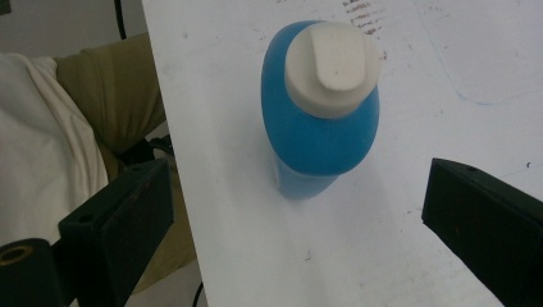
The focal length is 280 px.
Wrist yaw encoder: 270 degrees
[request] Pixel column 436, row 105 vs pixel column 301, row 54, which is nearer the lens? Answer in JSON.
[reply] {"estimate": "pixel column 301, row 54"}
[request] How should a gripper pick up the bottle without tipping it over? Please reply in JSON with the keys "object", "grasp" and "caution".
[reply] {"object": "bottle", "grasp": "close the jaws evenly on opposite sides of the body and lift straight up", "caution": "use gentle force so it is not squeezed or knocked over"}
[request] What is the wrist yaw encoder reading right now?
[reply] The wrist yaw encoder reads 270 degrees.
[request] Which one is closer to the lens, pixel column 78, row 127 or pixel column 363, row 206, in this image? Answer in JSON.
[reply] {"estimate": "pixel column 363, row 206"}
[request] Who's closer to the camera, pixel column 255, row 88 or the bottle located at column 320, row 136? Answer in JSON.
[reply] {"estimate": "bottle located at column 320, row 136"}
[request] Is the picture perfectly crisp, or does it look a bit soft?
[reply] It looks a bit soft and grainy, though the main objects are still easy to make out.
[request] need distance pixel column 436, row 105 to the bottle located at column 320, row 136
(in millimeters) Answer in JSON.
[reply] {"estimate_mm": 238}
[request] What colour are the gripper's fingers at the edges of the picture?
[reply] The gripper's fingers are black.
